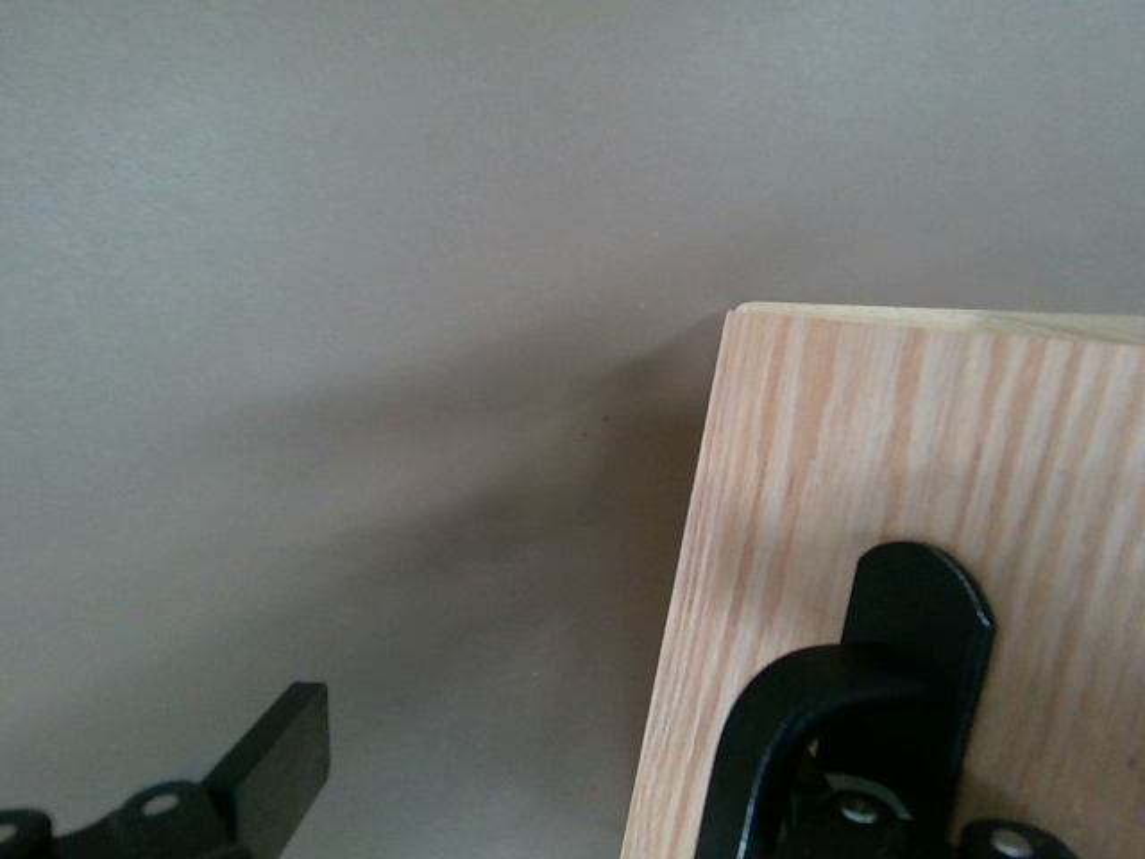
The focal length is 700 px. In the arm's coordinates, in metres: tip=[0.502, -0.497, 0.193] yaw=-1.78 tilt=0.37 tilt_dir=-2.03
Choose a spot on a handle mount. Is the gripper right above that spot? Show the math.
Handle mount: pixel (895, 700)
Spot straight below the gripper: (414, 458)
Gap right in the picture ≈ 0.052 m
Gap up in the picture ≈ 0.014 m, after correcting for the viewing angle (in raw pixels, the point is below the landing spot)
Picture right, in the arm's axes = (cos(yaw), sin(yaw)) = (cos(-1.78), sin(-1.78)) = (-0.208, -0.978)
Picture up, in the arm's axes = (-sin(yaw), cos(yaw)) = (0.978, -0.208)
Move = gap right × picture right + gap up × picture up = 0.052 × (-0.208, -0.978) + 0.014 × (0.978, -0.208) = (0.003, -0.054) m
New position = tip + move = (0.502, -0.497) + (0.003, -0.054) = (0.505, -0.551) m
Length of the move = √(0.003² + (-0.054)²) = 0.054 m
Lined up (within 0.02 m)? 0.054 ≥ 0.02, so no
